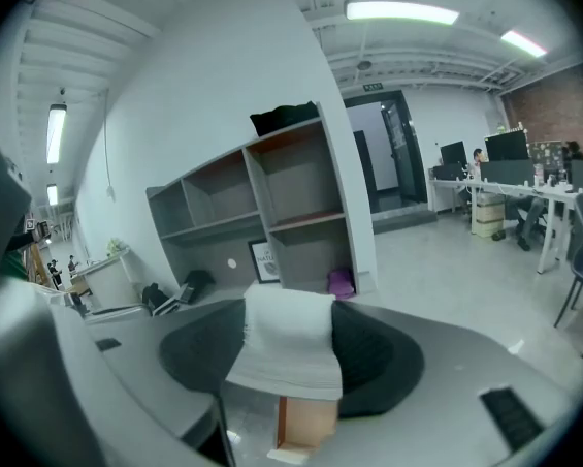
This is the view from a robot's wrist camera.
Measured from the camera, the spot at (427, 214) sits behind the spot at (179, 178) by 1980 mm.
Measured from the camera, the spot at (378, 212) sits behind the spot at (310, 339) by 2804 mm.
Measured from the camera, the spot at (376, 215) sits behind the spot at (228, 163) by 2315 mm.
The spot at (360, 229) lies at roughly 552 mm from the camera.
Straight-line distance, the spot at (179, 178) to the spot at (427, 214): 3770 mm.
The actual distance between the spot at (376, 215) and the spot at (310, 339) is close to 3270 mm.
